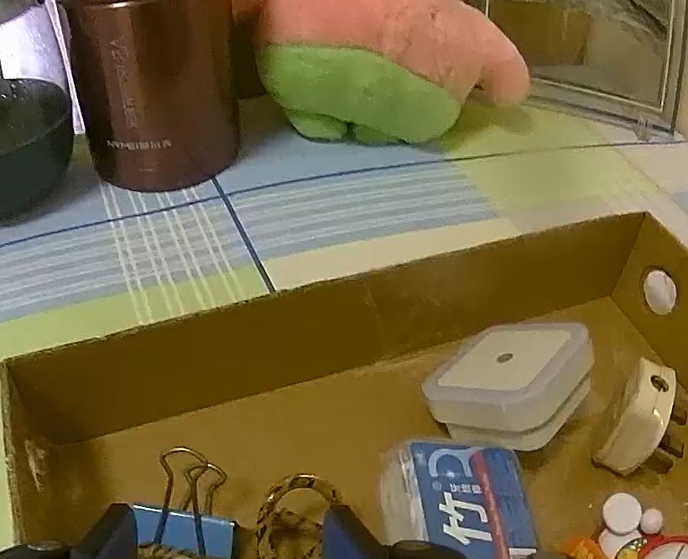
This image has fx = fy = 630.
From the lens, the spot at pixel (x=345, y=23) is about 39.7 centimetres away.
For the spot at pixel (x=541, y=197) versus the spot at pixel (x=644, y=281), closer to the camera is the spot at pixel (x=644, y=281).
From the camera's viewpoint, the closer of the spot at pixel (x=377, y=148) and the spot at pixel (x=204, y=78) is the spot at pixel (x=204, y=78).
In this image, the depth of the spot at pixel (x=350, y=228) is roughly 39.8 centimetres.
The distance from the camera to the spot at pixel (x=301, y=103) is 44.0 centimetres.
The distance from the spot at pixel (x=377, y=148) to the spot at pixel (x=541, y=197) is 12.8 centimetres.
